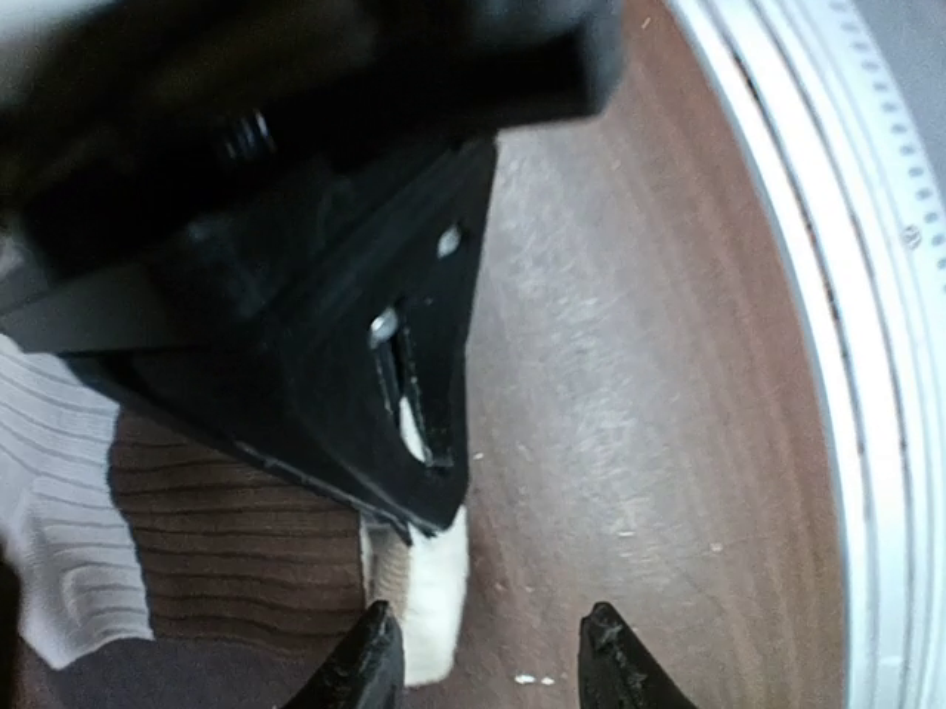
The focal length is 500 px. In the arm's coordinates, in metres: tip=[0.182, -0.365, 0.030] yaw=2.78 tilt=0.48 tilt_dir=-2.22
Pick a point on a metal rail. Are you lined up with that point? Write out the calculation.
Metal rail: at (872, 325)
Going straight down, the gripper lands at: (474, 576)
Gap right in the picture ≈ 0.153 m
Gap up in the picture ≈ 0.073 m
Picture right, in the arm's axes = (cos(yaw), sin(yaw)) = (cos(2.78), sin(2.78)) = (-0.935, 0.354)
Picture up, in the arm's axes = (-sin(yaw), cos(yaw)) = (-0.354, -0.935)
Move = gap right × picture right + gap up × picture up = 0.153 × (-0.935, 0.354) + 0.073 × (-0.354, -0.935) = (-0.169, -0.014) m
Target = tip + move = (0.182, -0.365) + (-0.169, -0.014) = (0.013, -0.379) m
Length of the move = √((-0.169)² + (-0.014)²) = 0.170 m
Lined up (within 0.02 m)? 0.170 ≥ 0.02, so no
